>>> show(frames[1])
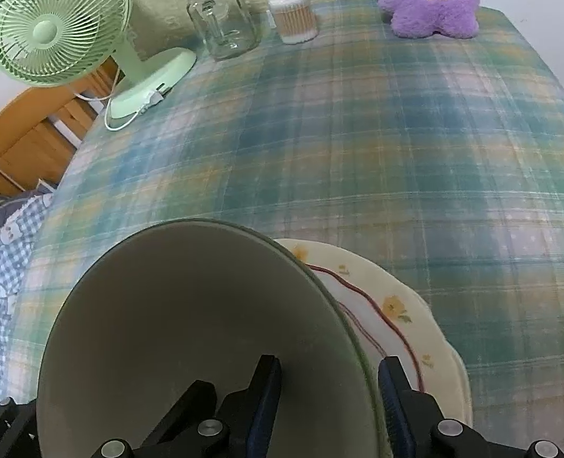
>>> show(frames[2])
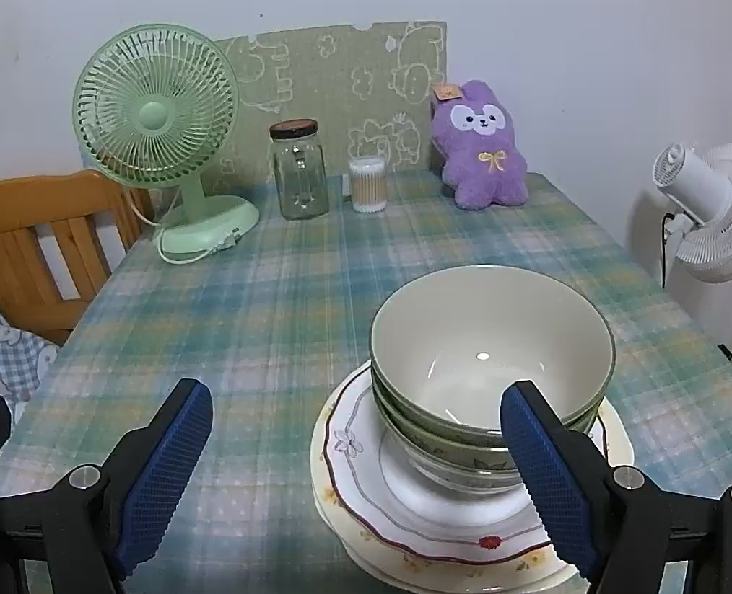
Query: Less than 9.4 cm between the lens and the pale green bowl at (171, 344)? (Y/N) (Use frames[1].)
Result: N.
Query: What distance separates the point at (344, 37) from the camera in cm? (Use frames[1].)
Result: 39 cm.
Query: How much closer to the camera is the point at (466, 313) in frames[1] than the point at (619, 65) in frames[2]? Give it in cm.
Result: 49 cm.
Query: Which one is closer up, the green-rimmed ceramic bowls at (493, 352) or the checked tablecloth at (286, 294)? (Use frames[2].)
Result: The green-rimmed ceramic bowls.
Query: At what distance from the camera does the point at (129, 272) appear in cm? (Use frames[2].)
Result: 56 cm.
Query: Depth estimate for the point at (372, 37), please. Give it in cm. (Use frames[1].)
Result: 37 cm.
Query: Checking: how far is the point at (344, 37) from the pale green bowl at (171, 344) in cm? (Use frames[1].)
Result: 43 cm.
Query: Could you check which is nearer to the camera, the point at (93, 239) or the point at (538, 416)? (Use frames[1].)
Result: The point at (538, 416).
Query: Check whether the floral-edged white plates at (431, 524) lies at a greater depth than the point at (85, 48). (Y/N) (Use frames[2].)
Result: N.
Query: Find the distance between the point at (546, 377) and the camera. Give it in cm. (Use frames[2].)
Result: 23 cm.
